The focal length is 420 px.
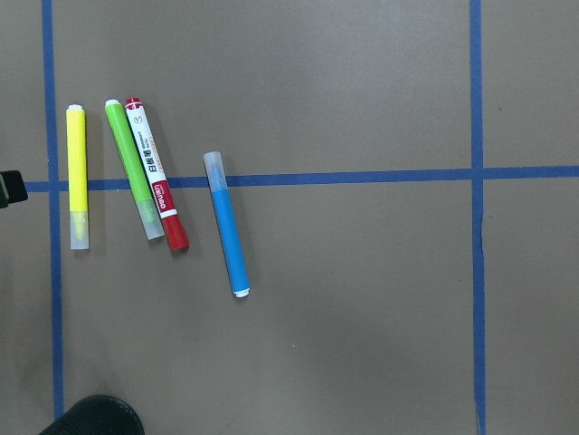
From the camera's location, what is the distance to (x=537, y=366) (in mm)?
374

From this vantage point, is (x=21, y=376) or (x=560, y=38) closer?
(x=560, y=38)

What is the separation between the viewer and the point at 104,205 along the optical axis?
39.7 centimetres

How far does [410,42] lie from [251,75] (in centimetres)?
14.7

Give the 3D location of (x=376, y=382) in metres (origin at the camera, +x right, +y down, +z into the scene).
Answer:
(0.080, 0.153, 0.382)

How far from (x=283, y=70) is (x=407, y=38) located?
0.378 feet

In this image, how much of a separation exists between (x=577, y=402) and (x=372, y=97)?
1.086 ft

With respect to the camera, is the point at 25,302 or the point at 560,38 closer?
the point at 560,38

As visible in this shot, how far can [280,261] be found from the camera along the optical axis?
1.268 feet

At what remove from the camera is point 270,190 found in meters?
0.386

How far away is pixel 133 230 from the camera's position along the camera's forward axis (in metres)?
0.396

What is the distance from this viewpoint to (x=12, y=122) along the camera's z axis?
0.401 meters

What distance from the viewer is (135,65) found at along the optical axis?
0.393 metres

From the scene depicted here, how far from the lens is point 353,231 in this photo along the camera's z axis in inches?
15.04

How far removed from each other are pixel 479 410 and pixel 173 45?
0.438 meters

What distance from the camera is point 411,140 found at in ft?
1.239

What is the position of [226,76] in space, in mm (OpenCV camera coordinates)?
(-59, -129, 388)

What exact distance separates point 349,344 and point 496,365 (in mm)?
133

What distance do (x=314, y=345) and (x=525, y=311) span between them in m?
0.192

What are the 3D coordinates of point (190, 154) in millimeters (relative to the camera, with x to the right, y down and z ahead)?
(-93, -58, 391)
